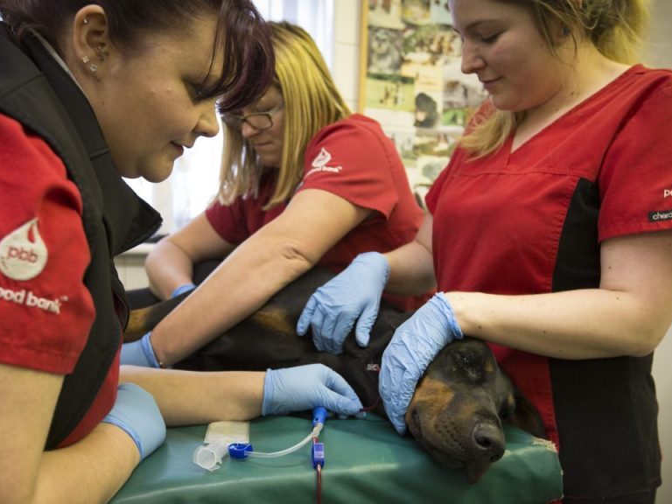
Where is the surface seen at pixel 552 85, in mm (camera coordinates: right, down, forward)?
(455, -350, 1209)

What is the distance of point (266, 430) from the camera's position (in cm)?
105

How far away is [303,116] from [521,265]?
2.73ft

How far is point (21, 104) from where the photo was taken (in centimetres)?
54

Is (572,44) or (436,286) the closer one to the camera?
(572,44)

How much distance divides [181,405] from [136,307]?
1089 millimetres

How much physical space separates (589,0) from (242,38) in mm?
763

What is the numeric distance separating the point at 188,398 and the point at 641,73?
1.06 metres

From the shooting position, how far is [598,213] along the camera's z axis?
1.05 m

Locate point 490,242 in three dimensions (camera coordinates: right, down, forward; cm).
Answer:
(31, -2, 114)

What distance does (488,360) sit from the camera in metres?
1.12

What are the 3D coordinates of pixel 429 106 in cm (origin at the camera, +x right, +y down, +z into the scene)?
(47, -74, 291)

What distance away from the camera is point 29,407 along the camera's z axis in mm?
511

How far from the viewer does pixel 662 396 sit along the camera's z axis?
250 centimetres

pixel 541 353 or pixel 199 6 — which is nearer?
pixel 199 6

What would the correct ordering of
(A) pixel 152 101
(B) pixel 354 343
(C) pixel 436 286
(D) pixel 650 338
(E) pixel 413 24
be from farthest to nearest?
(E) pixel 413 24, (C) pixel 436 286, (B) pixel 354 343, (D) pixel 650 338, (A) pixel 152 101

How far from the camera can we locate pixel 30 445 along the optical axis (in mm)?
518

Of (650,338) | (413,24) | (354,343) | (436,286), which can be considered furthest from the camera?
(413,24)

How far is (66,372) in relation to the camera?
544 mm

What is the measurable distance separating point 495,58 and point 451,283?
0.49m

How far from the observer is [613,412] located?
105cm

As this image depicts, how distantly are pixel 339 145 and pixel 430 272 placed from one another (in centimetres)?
43

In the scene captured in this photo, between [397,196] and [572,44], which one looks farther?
[397,196]
